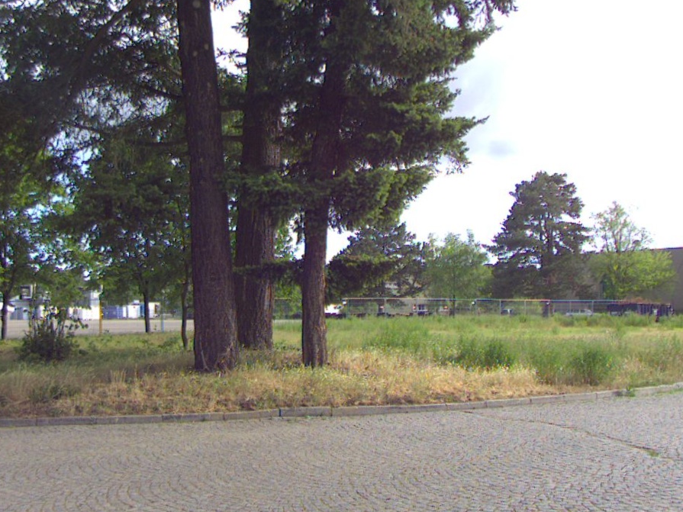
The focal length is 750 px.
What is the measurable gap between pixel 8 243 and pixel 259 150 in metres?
17.4

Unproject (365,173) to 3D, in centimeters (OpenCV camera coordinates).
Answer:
(34, -121, 1191)

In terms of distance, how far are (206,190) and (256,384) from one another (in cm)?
324

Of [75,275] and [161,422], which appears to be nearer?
[161,422]

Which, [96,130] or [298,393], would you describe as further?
[96,130]

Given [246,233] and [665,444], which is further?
[246,233]

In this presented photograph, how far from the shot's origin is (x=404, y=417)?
34.1 feet

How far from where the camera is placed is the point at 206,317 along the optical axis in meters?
12.7

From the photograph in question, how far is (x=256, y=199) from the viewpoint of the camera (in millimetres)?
13124

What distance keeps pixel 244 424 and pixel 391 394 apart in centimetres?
313

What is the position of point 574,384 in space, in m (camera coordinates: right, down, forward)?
(4.11, 2.25, 14.33)

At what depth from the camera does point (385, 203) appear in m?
13.8

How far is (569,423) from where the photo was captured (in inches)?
383

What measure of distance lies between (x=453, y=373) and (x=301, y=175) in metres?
4.40

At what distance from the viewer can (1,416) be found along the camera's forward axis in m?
10.1

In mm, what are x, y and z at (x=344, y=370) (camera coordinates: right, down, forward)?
(23, 1864, 12807)

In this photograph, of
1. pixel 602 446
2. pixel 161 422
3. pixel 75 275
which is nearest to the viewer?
pixel 602 446

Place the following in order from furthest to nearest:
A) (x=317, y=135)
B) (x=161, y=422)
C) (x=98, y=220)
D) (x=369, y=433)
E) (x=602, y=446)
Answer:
(x=317, y=135) > (x=98, y=220) > (x=161, y=422) > (x=369, y=433) > (x=602, y=446)

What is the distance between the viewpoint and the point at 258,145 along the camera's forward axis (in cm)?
1639

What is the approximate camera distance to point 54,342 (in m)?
17.7

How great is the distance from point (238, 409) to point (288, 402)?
2.68 ft

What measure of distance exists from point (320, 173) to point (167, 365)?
4324mm

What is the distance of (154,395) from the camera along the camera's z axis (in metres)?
11.2
